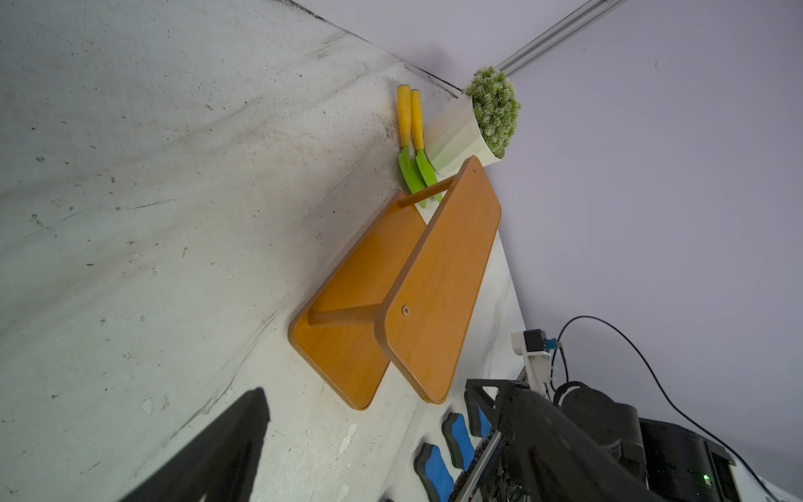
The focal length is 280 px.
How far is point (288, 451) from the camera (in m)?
0.27
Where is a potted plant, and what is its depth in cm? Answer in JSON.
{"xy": [475, 126], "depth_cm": 48.7}
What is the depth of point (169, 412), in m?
0.22
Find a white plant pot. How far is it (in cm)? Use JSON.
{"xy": [453, 138], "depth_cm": 52.2}
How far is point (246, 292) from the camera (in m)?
0.28
